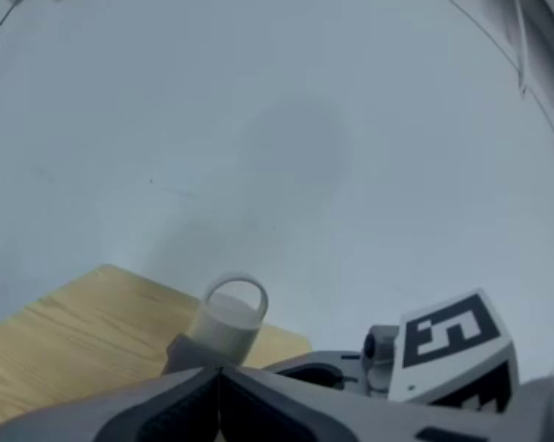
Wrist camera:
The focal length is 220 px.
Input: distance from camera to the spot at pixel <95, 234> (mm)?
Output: Its depth is about 449 mm.
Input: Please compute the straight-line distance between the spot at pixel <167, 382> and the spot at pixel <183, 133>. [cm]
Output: I get 53.0 cm.
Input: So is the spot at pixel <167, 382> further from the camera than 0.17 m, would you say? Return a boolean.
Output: False
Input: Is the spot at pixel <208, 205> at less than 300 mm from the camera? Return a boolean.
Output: False
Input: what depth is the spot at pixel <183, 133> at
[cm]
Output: About 48.5 cm from the camera.
